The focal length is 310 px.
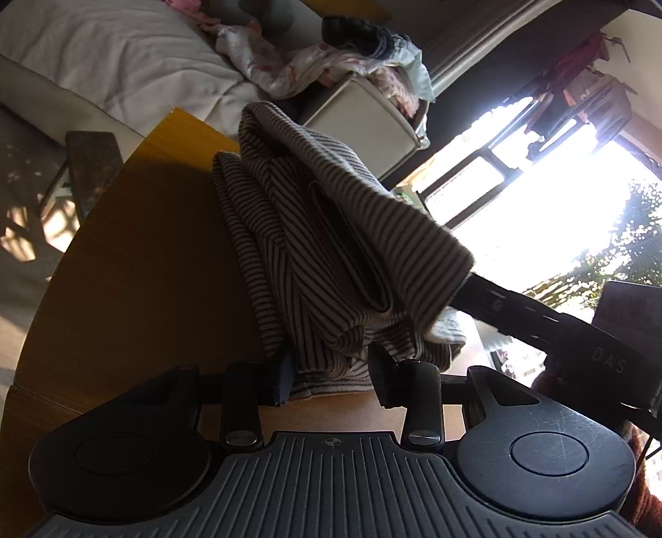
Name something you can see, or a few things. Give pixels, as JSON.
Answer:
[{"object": "bright window", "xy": [538, 199]}]

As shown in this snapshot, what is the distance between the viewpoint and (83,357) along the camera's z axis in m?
0.090

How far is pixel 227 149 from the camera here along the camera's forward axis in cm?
25.9

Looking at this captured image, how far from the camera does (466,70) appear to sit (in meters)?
0.942

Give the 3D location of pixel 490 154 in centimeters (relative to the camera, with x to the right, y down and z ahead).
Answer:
(175.3, -130.0, 292.7)

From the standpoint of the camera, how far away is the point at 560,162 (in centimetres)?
217.2

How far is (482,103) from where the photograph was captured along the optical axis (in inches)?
41.85

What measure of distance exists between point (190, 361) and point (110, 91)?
715mm

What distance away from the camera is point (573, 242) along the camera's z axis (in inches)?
74.20

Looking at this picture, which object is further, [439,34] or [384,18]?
[384,18]

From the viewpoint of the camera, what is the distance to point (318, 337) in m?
0.135

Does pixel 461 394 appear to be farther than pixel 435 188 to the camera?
No

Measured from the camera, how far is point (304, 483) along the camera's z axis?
0.048 meters

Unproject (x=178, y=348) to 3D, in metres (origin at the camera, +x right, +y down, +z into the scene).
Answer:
(-0.071, 0.035, 0.129)

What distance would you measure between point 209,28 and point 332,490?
0.964m

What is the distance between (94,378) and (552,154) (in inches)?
131.58

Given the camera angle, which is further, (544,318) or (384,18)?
(384,18)

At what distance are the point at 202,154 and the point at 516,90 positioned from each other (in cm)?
141.4
